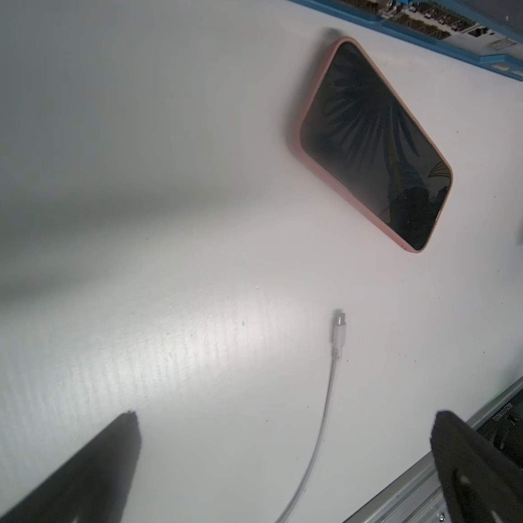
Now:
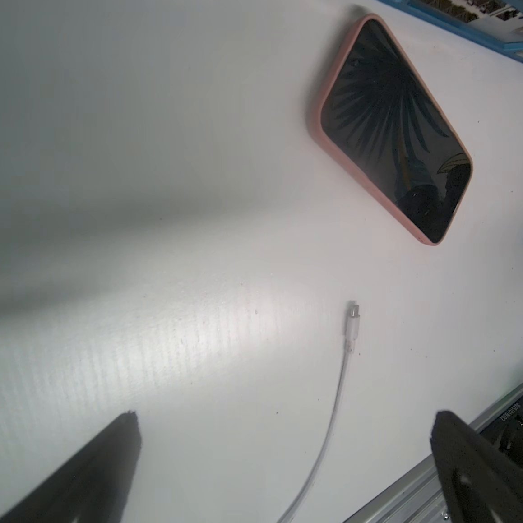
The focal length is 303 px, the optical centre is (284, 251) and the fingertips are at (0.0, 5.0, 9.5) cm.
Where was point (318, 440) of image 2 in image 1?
[309, 446]
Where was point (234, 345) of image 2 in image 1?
[222, 356]
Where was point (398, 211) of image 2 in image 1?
[380, 221]
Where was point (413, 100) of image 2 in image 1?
[391, 114]
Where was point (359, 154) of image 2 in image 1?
[340, 167]
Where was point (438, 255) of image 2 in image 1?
[423, 261]
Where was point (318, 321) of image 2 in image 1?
[305, 329]
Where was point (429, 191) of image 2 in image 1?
[420, 194]
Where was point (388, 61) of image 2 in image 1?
[364, 79]
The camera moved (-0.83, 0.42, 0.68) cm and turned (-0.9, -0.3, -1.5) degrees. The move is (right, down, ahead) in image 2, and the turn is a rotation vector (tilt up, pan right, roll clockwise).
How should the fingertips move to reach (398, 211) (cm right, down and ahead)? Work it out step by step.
Same point in image 1: (380, 221)
Lens distortion: small
Without the rotation = (380, 221) rotated by (0.9, 0.3, 1.5) degrees = (383, 219)
Parallax in x = 383 − 398 = -15 px
Pixels from centre = 383 − 284 = 99 px
Depth = (focal length × move right − pixels from centre × move ahead) / parallax = (303 × (-0.83) − 99 × 0.68) / (-15) = (-251.49 − 67.32) / (-15) = -318.81 / (-15) = 21.3 cm
Right of the camera ≈ 8.0 cm
Down from the camera ≈ -2.6 cm
Offset = (right, down, depth) − fingertips = (8.0, -2.6, 21.3) − (0.0, 5.0, 9.5) = (8.0, -7.6, 11.8) cm
Is that point where the fingertips would close? no
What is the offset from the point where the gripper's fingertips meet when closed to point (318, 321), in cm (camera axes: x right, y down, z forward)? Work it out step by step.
Same point in image 1: (305, 329)
Lens distortion: small
Without the rotation = (305, 329) rotated by (0.9, 0.3, 1.5) degrees = (305, 325)
Parallax in x = 305 − 318 = -13 px
Pixels from centre = 305 − 284 = 21 px
Depth = (focal length × move right − pixels from centre × move ahead) / parallax = (303 × (-0.83) − 21 × 0.68) / (-13) = (-251.49 − 14.28) / (-13) = -265.77 / (-13) = 20.4 cm
Right of the camera ≈ 2.3 cm
Down from the camera ≈ 4.4 cm
Offset = (right, down, depth) − fingertips = (2.3, 4.4, 20.4) − (0.0, 5.0, 9.5) = (2.3, -0.6, 10.9) cm
Is that point where the fingertips would close? no
